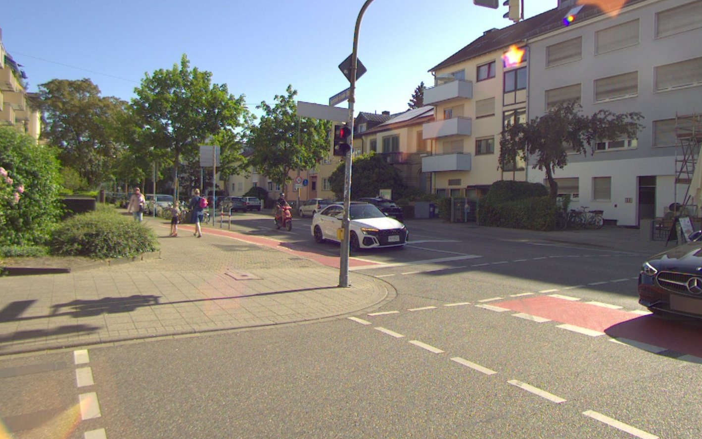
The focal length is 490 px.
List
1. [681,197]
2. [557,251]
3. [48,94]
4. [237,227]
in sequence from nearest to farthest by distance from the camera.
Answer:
[557,251]
[237,227]
[681,197]
[48,94]

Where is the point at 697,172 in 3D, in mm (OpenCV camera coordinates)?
(14433, -1885, 20471)

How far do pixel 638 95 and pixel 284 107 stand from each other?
26366 millimetres

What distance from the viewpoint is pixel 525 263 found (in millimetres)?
11379

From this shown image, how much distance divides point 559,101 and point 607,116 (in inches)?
121

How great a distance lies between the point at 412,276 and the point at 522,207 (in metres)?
16.7

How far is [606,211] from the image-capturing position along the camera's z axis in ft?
94.1

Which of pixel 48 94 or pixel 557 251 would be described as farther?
pixel 48 94

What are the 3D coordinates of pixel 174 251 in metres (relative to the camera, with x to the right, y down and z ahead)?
(-4.47, 0.77, 12.32)

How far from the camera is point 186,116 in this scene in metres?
30.0

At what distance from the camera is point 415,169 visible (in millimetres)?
44324

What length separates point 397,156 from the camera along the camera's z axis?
4537 cm

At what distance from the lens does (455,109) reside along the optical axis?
39.7m

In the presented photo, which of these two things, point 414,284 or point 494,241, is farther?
point 494,241

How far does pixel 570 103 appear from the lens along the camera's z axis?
25.3 metres

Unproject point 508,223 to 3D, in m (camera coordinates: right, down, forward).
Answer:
(8.28, 0.21, 25.90)

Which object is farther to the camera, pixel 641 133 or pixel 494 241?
pixel 641 133

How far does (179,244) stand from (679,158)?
24817 millimetres

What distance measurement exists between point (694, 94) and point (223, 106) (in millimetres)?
26128

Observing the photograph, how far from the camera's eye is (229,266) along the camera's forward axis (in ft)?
33.7

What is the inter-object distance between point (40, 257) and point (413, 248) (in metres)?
9.58

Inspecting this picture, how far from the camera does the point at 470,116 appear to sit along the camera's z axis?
38184 mm

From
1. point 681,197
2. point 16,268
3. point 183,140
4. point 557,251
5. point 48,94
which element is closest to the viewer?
point 16,268
